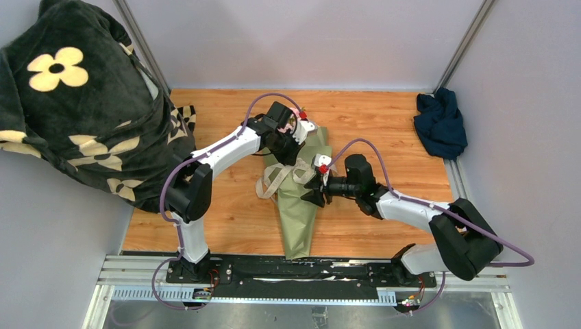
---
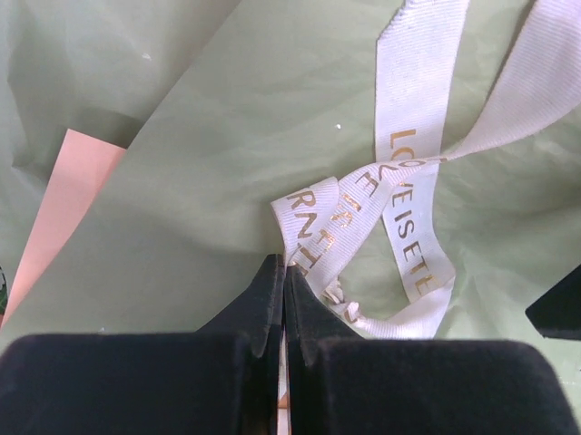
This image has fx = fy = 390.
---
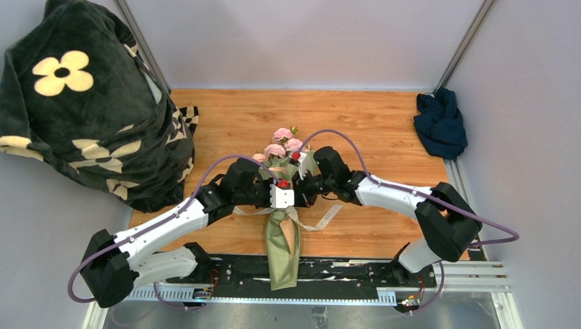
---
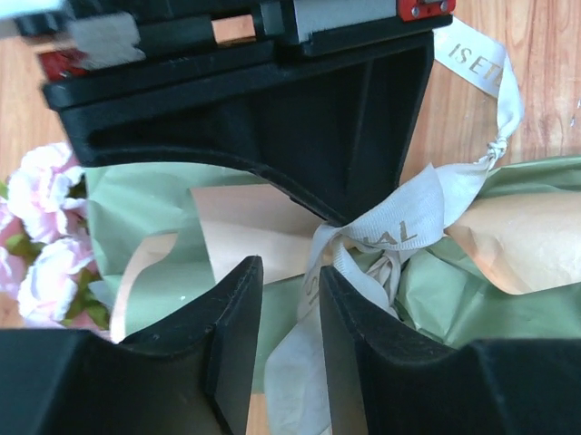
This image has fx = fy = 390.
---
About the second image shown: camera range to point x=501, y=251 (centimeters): 19
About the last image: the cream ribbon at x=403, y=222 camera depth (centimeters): 15
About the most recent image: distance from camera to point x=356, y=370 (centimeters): 7
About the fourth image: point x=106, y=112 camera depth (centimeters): 8
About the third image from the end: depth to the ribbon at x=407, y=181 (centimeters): 16
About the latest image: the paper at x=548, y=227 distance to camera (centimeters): 16
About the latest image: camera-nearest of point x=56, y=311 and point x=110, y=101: point x=110, y=101
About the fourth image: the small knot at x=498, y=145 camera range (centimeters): 21
